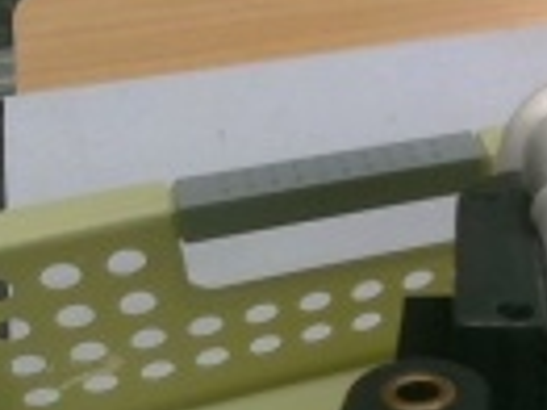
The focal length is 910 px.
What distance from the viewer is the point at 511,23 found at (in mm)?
417

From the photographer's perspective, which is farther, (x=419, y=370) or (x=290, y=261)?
(x=290, y=261)

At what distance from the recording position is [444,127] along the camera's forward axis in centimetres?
35.1

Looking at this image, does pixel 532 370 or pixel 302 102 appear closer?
pixel 532 370

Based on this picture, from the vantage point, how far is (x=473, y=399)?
6.9 centimetres

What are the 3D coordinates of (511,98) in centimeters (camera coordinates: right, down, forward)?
(9.7, -4.4, 36.0)

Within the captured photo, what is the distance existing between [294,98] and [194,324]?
13.0cm

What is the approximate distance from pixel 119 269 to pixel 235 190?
1.41 inches

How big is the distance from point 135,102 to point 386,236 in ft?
0.36

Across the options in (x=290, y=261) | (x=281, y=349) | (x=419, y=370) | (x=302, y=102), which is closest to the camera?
(x=419, y=370)

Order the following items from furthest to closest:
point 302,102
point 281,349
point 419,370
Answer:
point 302,102 > point 281,349 > point 419,370

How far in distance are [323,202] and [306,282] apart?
0.03 m

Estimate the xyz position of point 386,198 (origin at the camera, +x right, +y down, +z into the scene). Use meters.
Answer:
(0.030, -0.002, 0.236)

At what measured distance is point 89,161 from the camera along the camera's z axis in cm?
34.7

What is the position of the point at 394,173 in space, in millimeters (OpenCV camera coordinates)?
(31, -8, 230)

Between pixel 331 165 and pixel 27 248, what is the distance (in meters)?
0.07

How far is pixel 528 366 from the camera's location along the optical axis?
7.6cm

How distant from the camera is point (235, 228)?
233 millimetres

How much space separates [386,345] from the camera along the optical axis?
281 millimetres

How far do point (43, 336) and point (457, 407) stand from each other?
193 mm

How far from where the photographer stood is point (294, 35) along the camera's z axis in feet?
1.37

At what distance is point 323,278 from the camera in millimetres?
255
